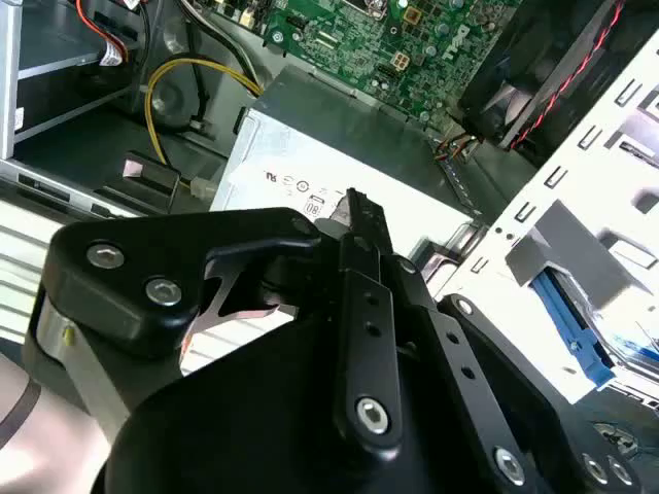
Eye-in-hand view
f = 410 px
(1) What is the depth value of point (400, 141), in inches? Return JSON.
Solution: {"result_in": 11.4}
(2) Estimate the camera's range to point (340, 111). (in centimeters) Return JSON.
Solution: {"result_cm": 27.8}
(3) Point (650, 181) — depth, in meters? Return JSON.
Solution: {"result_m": 0.364}
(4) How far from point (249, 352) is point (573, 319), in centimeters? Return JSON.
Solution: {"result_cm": 33.1}
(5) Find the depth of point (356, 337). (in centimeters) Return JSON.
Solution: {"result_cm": 7.9}
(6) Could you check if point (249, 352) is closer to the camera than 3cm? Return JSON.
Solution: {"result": false}
